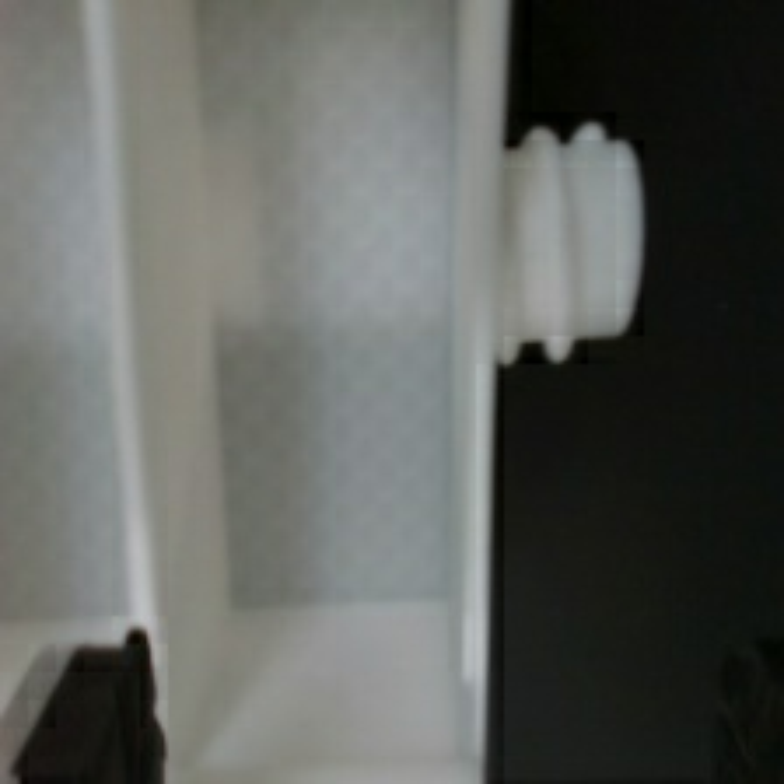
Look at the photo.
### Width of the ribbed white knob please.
~2.3 centimeters

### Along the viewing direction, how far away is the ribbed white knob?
~9.5 centimeters

